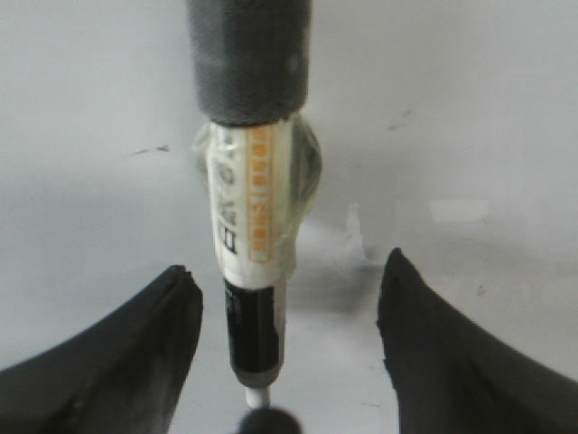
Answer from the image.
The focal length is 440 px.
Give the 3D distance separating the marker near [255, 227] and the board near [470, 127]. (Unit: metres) About 0.059 metres.
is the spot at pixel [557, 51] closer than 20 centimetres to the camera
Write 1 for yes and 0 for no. 1
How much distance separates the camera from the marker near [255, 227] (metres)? 0.091 metres or so.
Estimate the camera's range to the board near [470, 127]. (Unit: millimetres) That's 108 millimetres.
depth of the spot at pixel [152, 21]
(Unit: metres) The depth is 0.095 metres.
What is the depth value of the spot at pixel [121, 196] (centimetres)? It's 12.1 centimetres away.
